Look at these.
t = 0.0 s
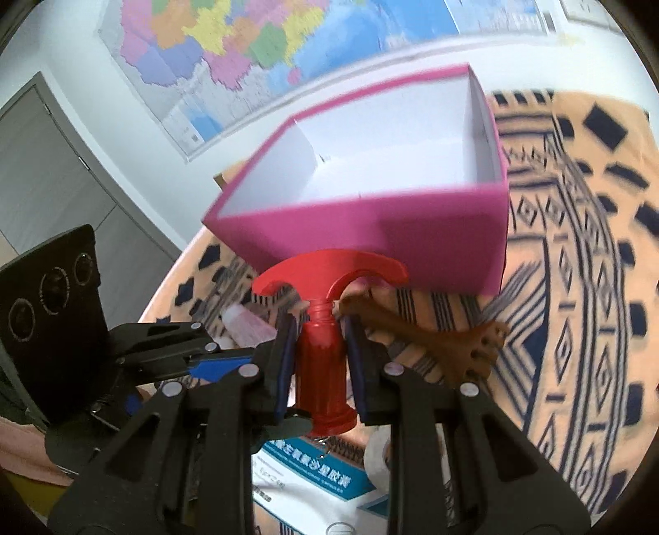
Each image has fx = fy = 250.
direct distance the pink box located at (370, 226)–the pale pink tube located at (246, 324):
16 cm
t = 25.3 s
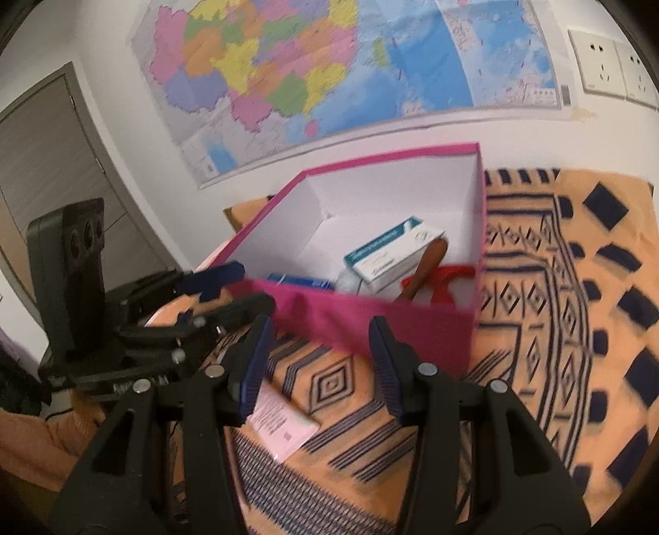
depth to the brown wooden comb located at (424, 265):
26 cm
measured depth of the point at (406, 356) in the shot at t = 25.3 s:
8 cm
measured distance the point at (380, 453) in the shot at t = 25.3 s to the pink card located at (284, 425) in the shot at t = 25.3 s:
9 cm
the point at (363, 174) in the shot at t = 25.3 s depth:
36 cm
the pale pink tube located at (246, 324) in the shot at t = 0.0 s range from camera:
24 cm
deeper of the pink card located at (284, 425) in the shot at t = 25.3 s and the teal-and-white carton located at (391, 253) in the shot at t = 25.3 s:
The teal-and-white carton
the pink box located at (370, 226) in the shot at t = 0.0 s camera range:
15 cm
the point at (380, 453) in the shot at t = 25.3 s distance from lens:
15 cm
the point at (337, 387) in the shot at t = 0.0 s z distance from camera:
10 cm
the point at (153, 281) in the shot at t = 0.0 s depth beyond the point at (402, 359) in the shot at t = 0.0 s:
106 cm
